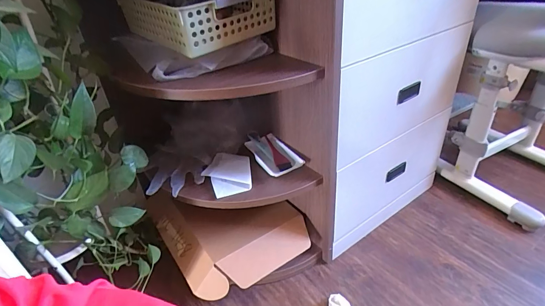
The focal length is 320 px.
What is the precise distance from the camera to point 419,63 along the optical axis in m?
0.706

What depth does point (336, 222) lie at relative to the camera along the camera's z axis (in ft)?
2.711

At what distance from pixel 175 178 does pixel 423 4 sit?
636mm

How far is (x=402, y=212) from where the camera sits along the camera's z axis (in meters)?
1.002

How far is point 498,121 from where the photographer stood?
4.392 feet

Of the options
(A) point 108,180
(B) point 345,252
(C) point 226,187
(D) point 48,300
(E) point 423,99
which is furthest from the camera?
(B) point 345,252

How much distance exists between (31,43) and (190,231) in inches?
21.40

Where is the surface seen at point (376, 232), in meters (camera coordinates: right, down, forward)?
(0.304, 0.233, 0.946)

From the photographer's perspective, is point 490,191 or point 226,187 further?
point 490,191

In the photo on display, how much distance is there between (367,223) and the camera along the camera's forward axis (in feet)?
2.997

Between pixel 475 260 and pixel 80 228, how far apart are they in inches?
36.42

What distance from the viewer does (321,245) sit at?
0.880 metres

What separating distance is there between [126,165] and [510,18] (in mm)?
949

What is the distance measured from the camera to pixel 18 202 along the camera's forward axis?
499 mm

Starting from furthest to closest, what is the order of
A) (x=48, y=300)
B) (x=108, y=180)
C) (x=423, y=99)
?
(x=423, y=99) > (x=108, y=180) > (x=48, y=300)

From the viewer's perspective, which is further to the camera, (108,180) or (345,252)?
(345,252)

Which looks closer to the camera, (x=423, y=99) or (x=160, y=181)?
(x=160, y=181)

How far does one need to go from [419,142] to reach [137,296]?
0.809 m

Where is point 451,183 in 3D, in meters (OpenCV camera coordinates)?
(0.601, 0.102, 1.085)

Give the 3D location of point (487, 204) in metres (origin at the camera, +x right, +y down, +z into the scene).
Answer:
(0.672, 0.161, 1.011)

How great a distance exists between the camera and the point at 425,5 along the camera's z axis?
2.102 ft

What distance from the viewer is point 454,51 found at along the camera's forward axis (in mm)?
770

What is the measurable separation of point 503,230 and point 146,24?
41.78 inches
